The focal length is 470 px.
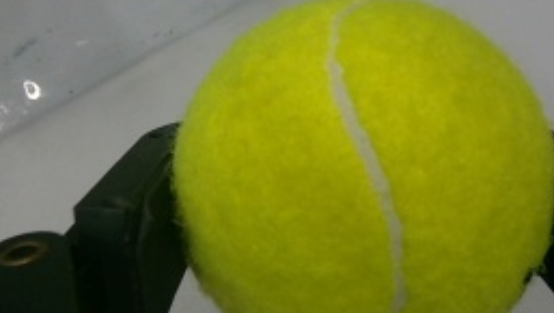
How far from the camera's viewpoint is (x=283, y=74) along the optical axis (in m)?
0.066

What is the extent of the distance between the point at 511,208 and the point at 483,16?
15.1 cm

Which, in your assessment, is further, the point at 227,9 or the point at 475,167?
the point at 227,9

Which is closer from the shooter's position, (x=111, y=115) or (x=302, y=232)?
(x=302, y=232)

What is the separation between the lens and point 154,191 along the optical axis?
74 mm

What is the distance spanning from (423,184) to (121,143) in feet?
0.486

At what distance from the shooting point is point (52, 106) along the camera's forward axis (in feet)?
0.641

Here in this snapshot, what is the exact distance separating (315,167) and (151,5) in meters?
0.171

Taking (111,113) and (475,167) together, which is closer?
(475,167)

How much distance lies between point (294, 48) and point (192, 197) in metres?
0.028

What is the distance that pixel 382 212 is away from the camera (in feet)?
0.204

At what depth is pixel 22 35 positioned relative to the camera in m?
0.210

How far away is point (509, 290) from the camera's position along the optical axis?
6.9 centimetres

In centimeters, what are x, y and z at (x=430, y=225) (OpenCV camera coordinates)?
(2.1, 0.9, 6.2)

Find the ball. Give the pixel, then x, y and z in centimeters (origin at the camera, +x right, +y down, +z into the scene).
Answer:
(363, 180), at (1.2, 0.3, 6.2)

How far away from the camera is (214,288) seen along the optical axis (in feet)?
0.252

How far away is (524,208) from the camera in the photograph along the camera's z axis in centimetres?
6.7

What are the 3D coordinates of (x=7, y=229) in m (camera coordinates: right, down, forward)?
(-0.097, 0.026, 0.180)
